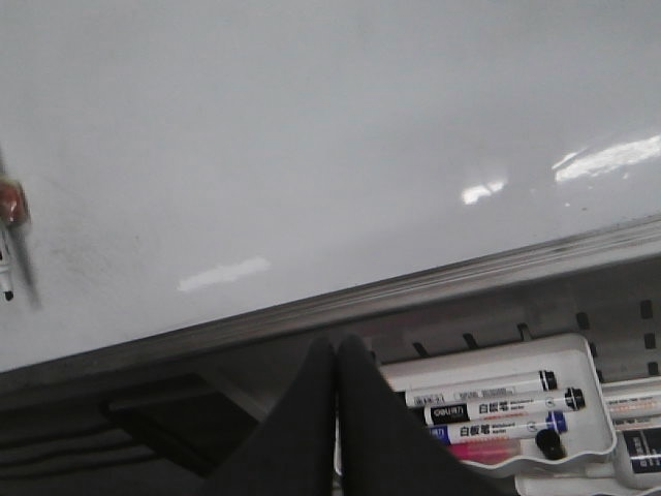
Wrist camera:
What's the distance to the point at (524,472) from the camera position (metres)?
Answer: 0.384 metres
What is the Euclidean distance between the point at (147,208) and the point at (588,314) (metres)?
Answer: 0.306 metres
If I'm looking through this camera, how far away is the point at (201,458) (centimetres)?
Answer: 61.0 centimetres
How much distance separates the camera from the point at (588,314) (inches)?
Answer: 13.7 inches
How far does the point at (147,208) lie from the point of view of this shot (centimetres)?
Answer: 33.7 centimetres
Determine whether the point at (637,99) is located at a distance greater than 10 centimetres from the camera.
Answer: yes
